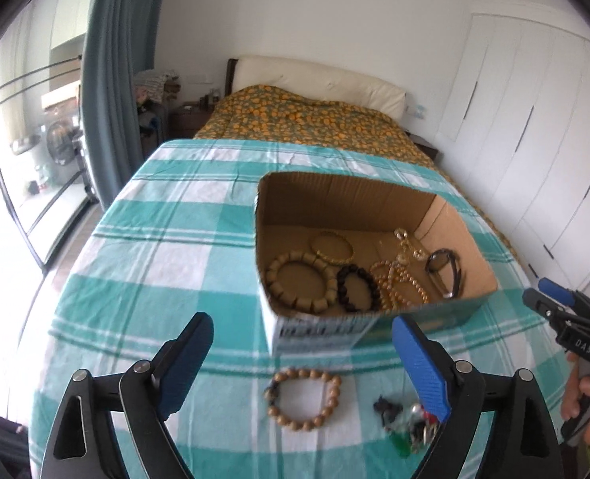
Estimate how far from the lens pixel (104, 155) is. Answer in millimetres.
1169

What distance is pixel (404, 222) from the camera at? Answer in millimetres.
390

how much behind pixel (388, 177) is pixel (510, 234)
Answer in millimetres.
882

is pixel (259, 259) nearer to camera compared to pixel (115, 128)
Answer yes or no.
yes

